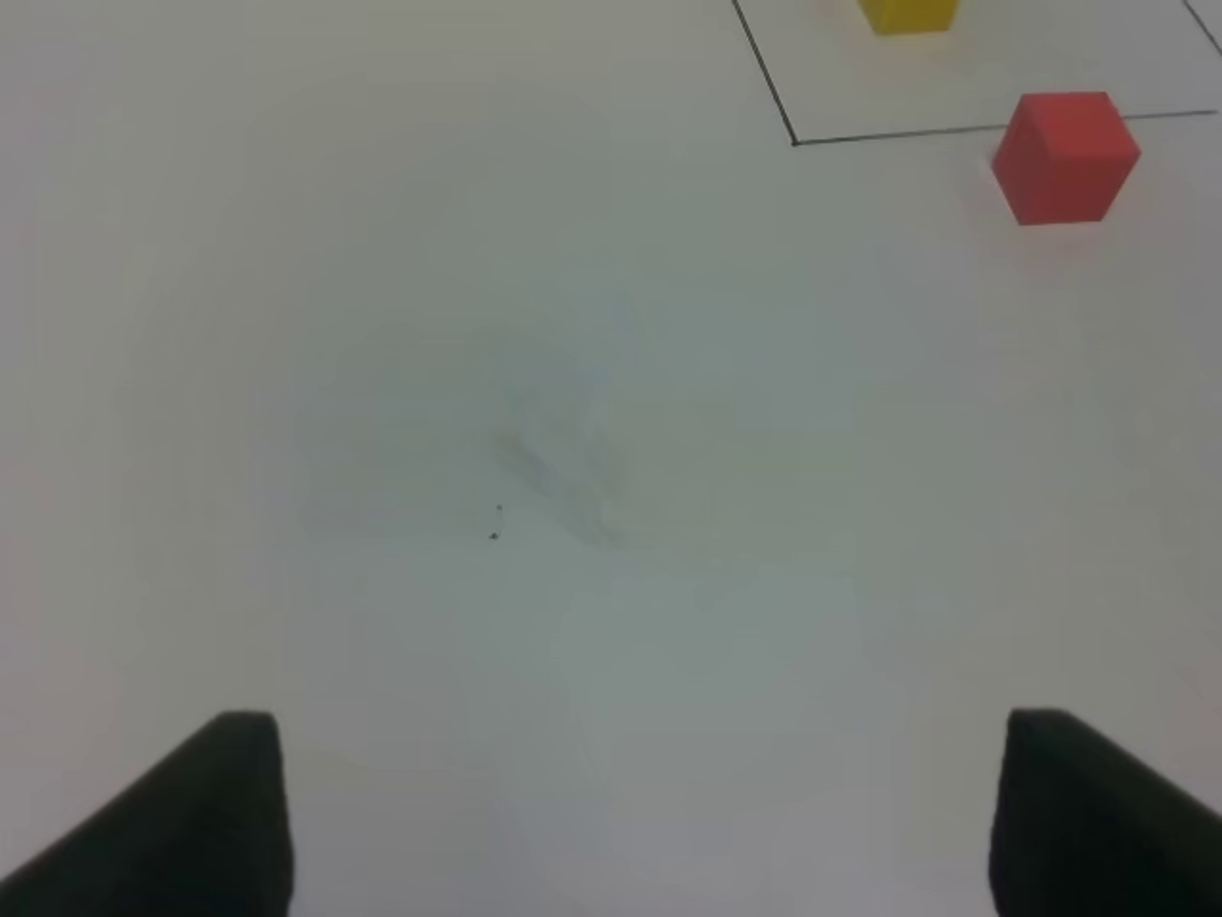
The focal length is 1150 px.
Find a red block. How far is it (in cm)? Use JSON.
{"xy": [1066, 157], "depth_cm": 47.7}
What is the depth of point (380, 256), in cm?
46.2
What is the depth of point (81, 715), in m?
0.347
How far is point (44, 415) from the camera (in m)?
0.406
